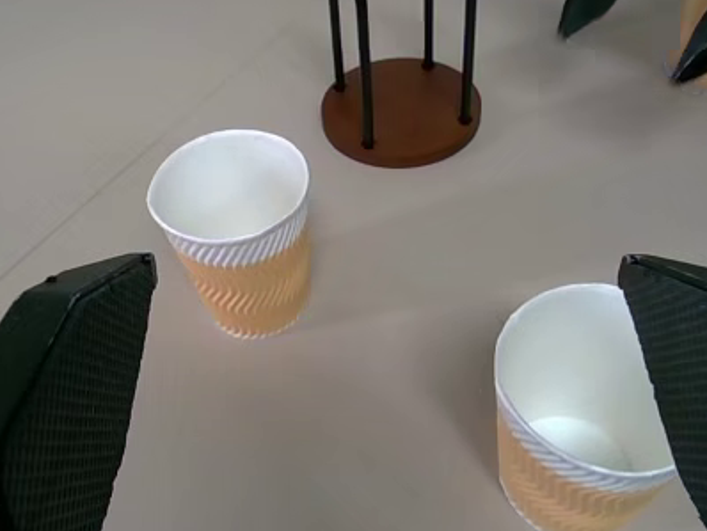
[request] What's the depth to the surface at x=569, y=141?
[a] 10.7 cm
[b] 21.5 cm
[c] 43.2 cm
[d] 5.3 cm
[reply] c
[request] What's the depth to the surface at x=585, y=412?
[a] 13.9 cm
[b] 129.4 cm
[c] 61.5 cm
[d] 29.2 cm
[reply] d
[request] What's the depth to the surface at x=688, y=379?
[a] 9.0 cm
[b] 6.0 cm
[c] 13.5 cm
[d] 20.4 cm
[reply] a
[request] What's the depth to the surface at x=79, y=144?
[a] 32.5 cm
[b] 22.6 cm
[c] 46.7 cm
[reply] c
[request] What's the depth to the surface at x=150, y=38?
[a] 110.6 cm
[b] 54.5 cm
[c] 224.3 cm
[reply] b
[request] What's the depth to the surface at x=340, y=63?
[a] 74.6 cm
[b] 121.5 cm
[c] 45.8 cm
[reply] c
